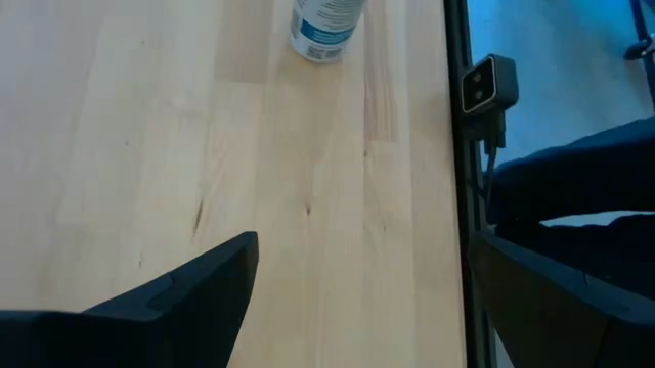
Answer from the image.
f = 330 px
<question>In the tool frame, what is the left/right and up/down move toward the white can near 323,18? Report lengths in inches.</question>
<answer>0.6 inches to the left / 3.6 inches up.</answer>
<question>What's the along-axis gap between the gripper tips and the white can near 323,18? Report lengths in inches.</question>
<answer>About 7.6 inches.</answer>
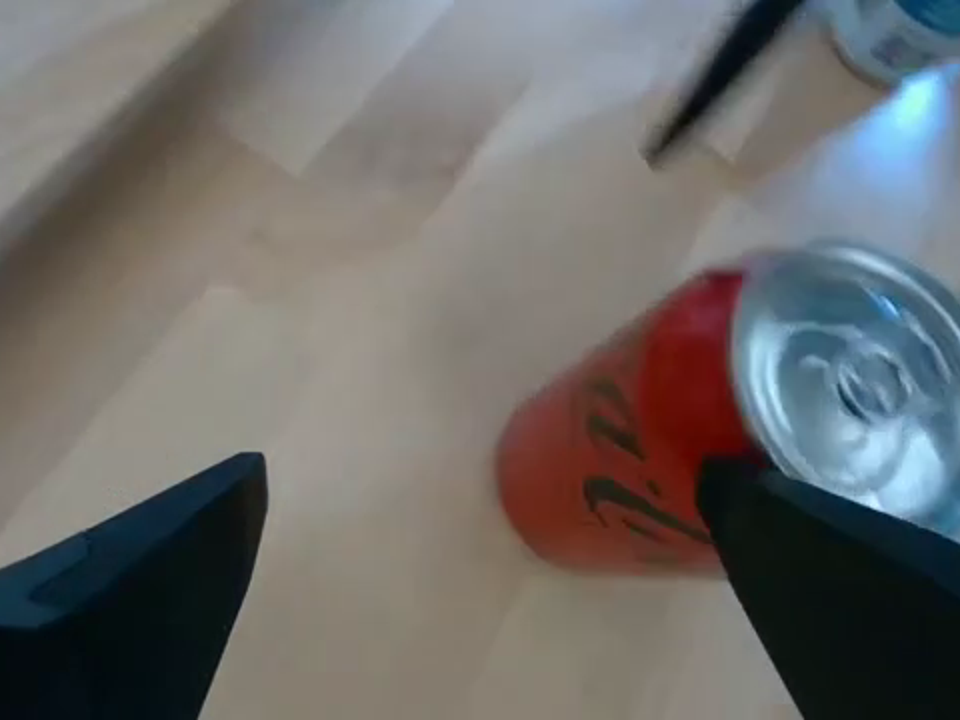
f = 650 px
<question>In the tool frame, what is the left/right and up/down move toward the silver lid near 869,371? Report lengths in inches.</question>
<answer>2.6 inches to the right / 0.7 inches up.</answer>
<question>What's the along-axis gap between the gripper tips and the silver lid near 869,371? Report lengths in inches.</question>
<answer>About 0.3 inches.</answer>
